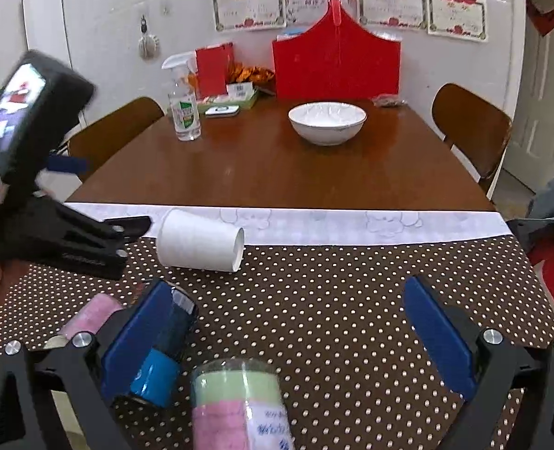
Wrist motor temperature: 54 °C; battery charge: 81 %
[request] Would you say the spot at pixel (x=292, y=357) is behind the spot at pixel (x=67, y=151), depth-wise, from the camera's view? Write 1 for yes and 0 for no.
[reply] 0
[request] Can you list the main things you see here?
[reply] A wooden table, dotted cloth, bowl, spray bottle, chairs, cups or containers, a red stand, papers on the wall and robot grippers.
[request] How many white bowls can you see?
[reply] There is one white bowl.
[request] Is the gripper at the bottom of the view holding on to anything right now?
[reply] No, its blue-padded jaws are open and aren't holding anything.
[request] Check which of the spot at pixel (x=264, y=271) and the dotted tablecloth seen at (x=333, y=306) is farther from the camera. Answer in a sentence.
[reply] When the spot at pixel (x=264, y=271) and the dotted tablecloth seen at (x=333, y=306) are compared by camera distance, the farther is the spot at pixel (x=264, y=271).
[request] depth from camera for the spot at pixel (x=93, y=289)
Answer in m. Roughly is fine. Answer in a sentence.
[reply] As far as I can tell, the spot at pixel (x=93, y=289) is 0.31 metres from the camera.
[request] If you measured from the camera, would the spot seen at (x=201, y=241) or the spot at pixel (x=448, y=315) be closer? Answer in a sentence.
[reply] Between the spot seen at (x=201, y=241) and the spot at pixel (x=448, y=315), the one that comes first in depth is the spot at pixel (x=448, y=315).
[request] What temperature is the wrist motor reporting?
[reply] The wrist motor is reporting 54 °C.
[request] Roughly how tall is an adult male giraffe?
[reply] About 5 to 5.5 metres
